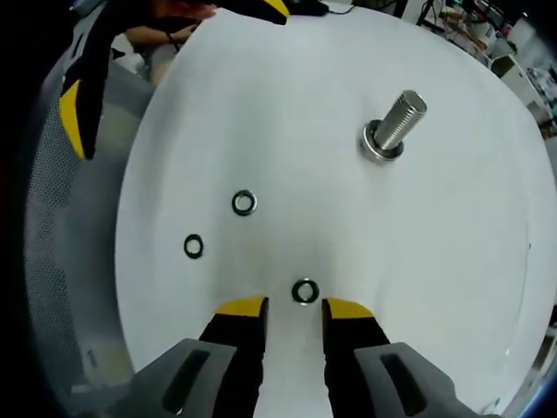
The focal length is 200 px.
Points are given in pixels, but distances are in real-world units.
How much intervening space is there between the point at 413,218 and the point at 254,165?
0.134 m

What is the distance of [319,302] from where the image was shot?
0.126 metres

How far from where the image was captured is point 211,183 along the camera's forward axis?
148 millimetres

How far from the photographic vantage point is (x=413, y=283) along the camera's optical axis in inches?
4.77

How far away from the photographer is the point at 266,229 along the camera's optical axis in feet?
0.453

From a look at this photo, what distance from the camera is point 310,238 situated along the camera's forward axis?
135mm

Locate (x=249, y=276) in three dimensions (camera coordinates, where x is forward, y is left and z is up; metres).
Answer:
(0.133, 0.021, -0.048)

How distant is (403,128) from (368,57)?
0.155 meters

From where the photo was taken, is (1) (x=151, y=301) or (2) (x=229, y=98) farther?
(2) (x=229, y=98)

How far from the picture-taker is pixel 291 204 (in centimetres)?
14.0

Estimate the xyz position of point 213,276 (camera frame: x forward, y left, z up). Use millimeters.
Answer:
(134, 48, -49)

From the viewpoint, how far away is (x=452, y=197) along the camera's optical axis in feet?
0.429

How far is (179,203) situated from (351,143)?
14.9 centimetres

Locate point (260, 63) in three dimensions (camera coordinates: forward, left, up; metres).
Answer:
(0.173, 0.022, 0.161)

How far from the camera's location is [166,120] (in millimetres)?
166

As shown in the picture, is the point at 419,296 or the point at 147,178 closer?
the point at 419,296

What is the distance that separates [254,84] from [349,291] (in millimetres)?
202

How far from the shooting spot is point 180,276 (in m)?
0.136

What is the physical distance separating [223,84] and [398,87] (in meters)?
0.191

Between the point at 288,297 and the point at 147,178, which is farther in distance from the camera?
the point at 147,178

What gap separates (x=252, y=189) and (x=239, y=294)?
0.078 metres
